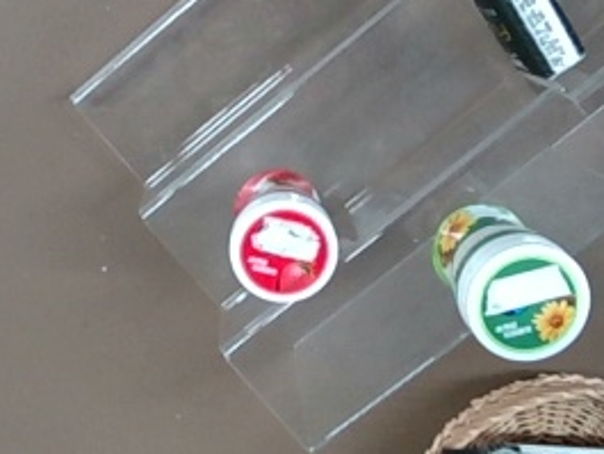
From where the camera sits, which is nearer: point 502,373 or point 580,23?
point 580,23

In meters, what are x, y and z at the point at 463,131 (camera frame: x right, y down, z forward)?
(0.106, -0.064, 0.601)

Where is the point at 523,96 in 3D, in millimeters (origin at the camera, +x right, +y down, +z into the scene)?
(143, -85, 592)

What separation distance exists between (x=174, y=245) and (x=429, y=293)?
16.7 centimetres

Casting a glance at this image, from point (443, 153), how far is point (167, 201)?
0.602 feet

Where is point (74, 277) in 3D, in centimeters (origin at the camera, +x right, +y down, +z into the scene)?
(-15.4, 3.4, 60.6)

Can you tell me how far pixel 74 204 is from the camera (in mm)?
593

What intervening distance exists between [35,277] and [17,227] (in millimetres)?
37

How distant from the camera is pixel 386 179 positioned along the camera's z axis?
0.606m

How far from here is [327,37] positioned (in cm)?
57.5

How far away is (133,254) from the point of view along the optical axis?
606mm

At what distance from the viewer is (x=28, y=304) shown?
0.609 metres

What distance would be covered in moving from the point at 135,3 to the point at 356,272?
0.742 feet

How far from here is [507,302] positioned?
387 millimetres

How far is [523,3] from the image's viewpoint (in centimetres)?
42.5

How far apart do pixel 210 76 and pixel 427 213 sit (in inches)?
6.60

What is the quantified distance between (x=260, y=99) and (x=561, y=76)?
7.75 inches

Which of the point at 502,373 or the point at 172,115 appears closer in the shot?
the point at 172,115

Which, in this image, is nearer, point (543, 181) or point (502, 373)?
point (543, 181)

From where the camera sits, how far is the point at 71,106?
575mm

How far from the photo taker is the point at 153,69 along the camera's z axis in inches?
22.50
